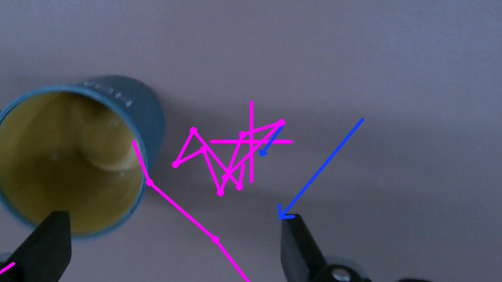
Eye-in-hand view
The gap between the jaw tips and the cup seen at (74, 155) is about 14.4 cm.
